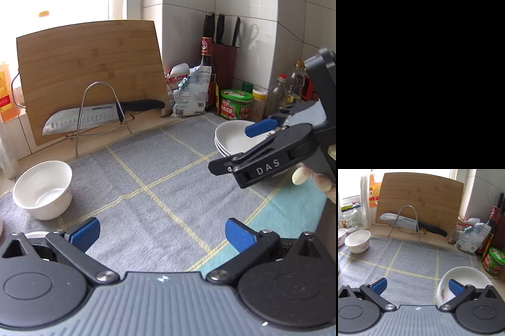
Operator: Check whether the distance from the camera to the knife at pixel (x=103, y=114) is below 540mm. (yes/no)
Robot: yes
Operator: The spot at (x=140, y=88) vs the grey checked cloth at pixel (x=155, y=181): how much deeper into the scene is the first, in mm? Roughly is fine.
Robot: 104
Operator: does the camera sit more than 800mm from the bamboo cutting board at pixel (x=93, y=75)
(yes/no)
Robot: no
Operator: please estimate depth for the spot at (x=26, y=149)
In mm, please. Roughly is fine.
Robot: 389
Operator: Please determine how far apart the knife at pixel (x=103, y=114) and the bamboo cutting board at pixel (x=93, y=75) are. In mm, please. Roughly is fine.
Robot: 93
